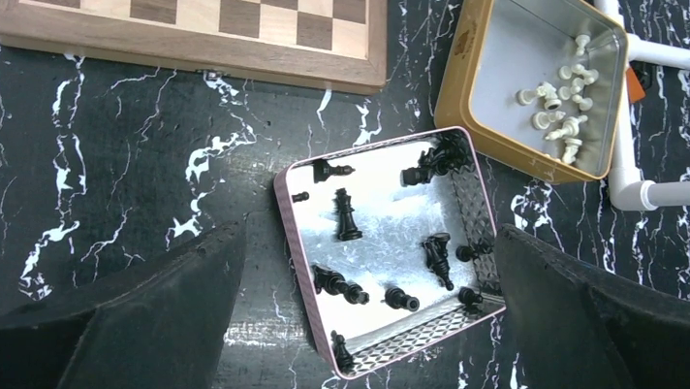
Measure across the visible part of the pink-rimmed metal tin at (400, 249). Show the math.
Actual size ≈ 18.2 cm
Opposite edges: (298, 277), (494, 224)
Size in pixels = √((494 - 298)² + (277 - 224)²) = 203 px
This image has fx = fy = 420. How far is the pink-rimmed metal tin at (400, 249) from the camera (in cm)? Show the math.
Depth = focal length · actual size / size in pixels = 420 · 18.2 / 203 = 37.7 cm
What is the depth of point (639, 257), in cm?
51.9
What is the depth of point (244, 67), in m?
0.333
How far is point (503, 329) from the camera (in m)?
0.431
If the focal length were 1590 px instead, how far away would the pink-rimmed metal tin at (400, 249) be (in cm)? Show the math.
Depth = focal length · actual size / size in pixels = 1590 · 18.2 / 203 = 142.6 cm
